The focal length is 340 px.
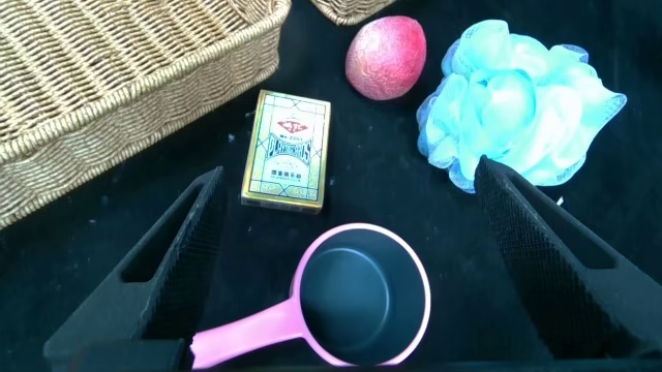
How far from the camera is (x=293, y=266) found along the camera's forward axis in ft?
0.817

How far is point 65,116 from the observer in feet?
0.608

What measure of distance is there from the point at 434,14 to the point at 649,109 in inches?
11.34

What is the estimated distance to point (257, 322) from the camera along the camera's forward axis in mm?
178

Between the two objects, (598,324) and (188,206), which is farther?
(188,206)

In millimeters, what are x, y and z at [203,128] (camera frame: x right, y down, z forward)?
(-99, -46, 273)

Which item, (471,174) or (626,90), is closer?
(471,174)

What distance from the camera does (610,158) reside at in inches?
14.27

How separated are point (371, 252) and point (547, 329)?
0.170 metres

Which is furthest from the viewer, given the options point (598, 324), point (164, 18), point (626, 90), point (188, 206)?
point (626, 90)

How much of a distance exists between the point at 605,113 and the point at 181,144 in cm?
31.6

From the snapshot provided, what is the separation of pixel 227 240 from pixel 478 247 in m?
0.210

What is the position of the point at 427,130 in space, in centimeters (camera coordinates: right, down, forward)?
(8.5, -4.5, 27.7)

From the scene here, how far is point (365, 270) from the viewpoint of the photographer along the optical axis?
25.8 centimetres

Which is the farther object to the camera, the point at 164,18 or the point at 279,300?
the point at 164,18

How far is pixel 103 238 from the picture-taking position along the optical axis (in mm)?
228

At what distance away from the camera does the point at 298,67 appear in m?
0.314

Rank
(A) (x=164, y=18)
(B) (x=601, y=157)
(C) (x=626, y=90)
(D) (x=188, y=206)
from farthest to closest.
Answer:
(C) (x=626, y=90) → (B) (x=601, y=157) → (A) (x=164, y=18) → (D) (x=188, y=206)

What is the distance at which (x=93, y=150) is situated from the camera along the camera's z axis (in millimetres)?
220

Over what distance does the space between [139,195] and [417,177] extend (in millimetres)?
227

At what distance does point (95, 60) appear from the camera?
26.4cm

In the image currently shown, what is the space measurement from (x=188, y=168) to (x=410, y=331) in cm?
19.7

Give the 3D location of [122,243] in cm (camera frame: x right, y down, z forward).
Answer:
(-14.0, 4.1, 23.0)
